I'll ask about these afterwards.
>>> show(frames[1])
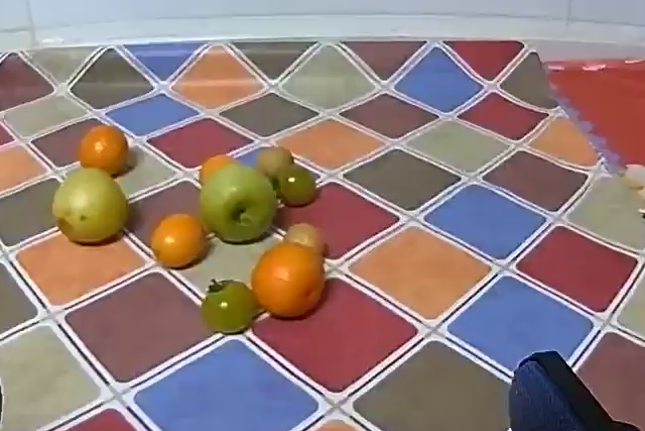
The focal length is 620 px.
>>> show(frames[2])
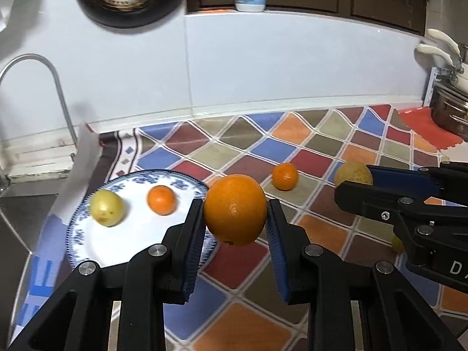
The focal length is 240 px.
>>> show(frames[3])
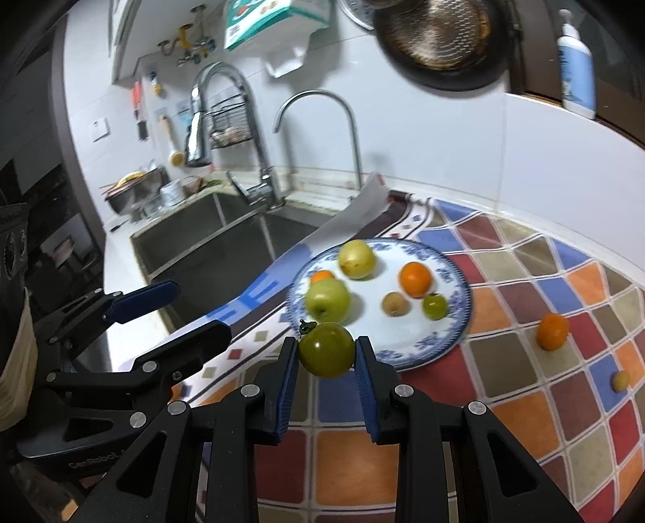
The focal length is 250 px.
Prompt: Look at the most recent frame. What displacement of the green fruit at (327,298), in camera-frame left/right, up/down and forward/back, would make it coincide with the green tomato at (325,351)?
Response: 0.1 inches to the left, 0.5 inches down, 5.4 inches back

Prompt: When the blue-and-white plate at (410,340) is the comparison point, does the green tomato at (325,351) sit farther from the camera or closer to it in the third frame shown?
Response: closer

